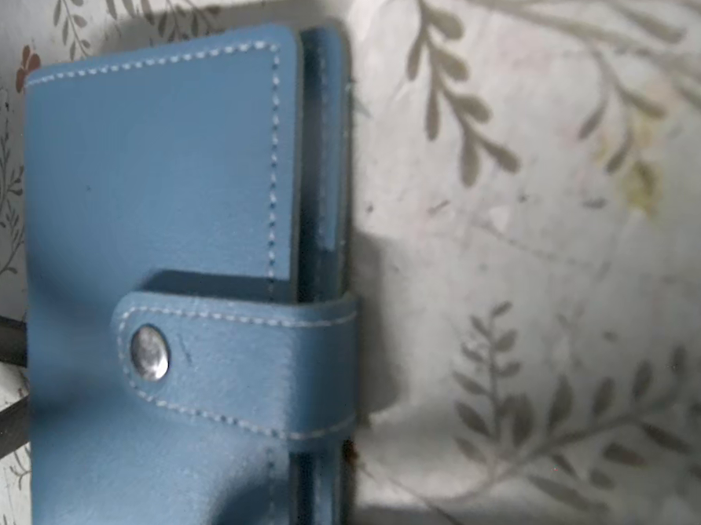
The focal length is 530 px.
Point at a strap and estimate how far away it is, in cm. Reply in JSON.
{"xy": [261, 373], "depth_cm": 8.0}
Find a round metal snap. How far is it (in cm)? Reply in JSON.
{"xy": [151, 350], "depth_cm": 9.1}
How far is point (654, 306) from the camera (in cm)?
6.2
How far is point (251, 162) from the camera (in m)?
0.081
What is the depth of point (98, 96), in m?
0.099
